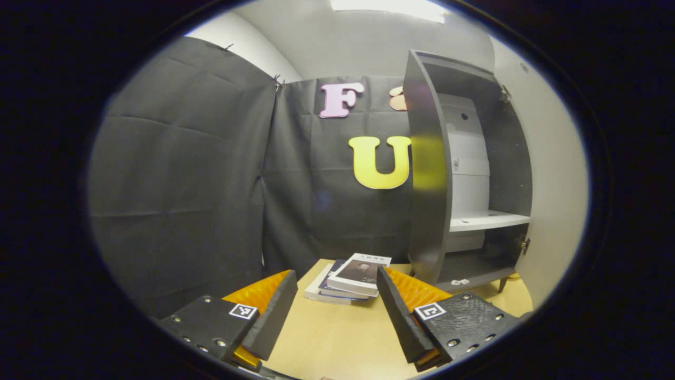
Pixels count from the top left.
I'd like to know how much farther point (344,236) is than the books @ (350,274) from where the camera is. (in centimeters)
=> 34.9 cm
